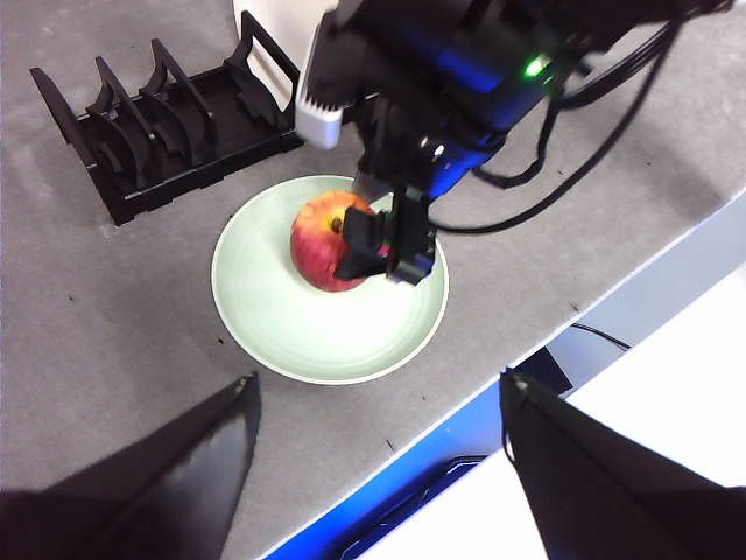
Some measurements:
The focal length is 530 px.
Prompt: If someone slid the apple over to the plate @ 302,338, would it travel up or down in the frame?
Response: down

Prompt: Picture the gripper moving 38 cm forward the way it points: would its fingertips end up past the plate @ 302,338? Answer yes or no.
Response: yes

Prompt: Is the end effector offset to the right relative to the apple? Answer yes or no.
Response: yes

